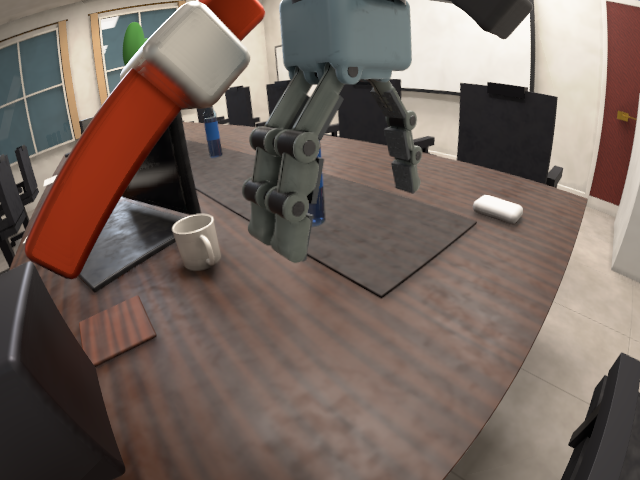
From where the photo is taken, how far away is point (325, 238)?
69.5 cm

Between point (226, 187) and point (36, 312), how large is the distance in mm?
909

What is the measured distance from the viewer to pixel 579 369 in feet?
3.472

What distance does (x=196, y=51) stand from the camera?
0.149 metres

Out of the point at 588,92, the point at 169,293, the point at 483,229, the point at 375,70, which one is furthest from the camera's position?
the point at 588,92

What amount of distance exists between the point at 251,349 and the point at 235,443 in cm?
15.2

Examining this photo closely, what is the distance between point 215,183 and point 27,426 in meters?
1.057

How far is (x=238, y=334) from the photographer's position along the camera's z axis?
465 mm

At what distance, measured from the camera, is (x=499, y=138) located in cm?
138.7

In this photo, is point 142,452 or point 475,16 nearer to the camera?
point 475,16

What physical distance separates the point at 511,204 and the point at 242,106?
3100mm

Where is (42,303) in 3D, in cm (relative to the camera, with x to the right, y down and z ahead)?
(-25.1, 5.7, 20.7)

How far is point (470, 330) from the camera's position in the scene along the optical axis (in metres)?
0.432

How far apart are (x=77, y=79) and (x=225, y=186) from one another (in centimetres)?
518.4

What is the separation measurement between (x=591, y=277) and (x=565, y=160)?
1.769 metres

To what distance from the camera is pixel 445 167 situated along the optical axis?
3.732 ft

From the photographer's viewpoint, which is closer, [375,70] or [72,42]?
[375,70]

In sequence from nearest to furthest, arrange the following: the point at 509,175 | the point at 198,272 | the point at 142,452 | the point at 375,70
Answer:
the point at 375,70
the point at 142,452
the point at 198,272
the point at 509,175

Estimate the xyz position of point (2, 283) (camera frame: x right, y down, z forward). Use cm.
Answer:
(-28.7, 3.9, 18.4)

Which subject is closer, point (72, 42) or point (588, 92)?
point (588, 92)

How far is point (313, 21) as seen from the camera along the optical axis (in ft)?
0.443

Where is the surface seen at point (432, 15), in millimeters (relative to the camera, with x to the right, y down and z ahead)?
(1366, -2726, 3038)

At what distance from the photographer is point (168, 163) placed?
2.439ft
